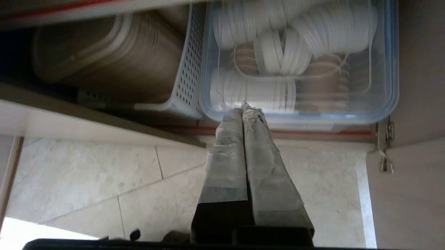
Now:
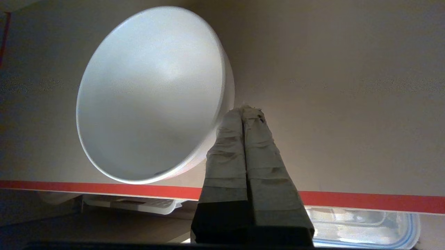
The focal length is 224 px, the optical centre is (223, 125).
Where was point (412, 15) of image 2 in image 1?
out of view
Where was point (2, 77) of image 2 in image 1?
out of view
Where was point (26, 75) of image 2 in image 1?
out of view
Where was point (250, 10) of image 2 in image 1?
out of view
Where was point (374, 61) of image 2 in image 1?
out of view
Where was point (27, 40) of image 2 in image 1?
out of view
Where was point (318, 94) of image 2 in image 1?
out of view
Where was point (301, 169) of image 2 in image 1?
out of view
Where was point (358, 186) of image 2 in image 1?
out of view
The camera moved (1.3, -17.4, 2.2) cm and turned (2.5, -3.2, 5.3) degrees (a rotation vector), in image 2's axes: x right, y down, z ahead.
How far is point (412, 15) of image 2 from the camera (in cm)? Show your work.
Same point in image 1: out of view, so can't triangulate
Depth: about 15.1 cm
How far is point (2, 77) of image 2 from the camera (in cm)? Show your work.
Same point in image 1: out of view, so can't triangulate
Depth: about 32.5 cm
